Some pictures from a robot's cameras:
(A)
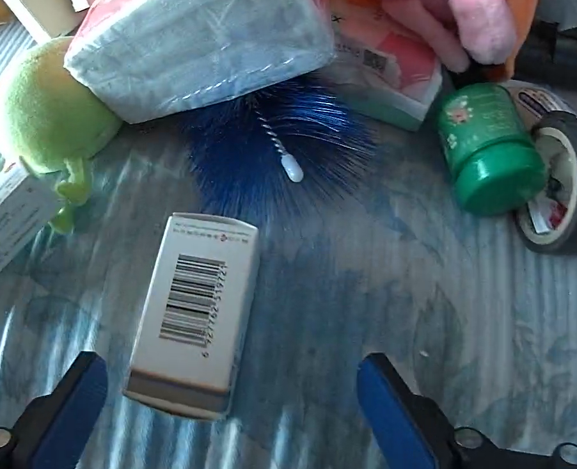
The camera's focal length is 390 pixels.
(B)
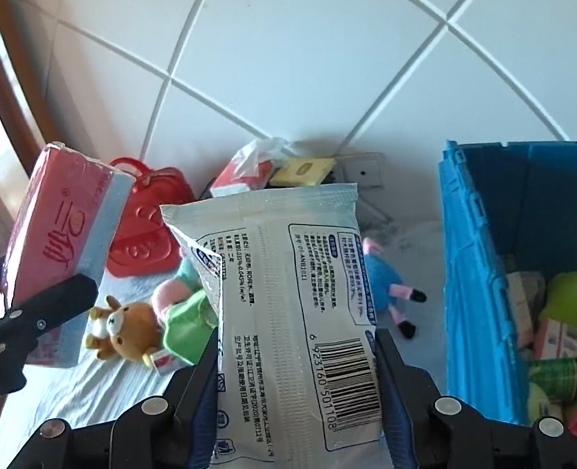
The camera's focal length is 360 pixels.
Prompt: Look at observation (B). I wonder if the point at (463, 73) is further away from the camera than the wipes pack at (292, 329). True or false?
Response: True

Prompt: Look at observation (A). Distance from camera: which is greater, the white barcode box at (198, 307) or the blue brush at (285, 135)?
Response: The blue brush

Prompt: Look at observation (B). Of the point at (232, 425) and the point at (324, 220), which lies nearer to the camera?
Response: The point at (232, 425)

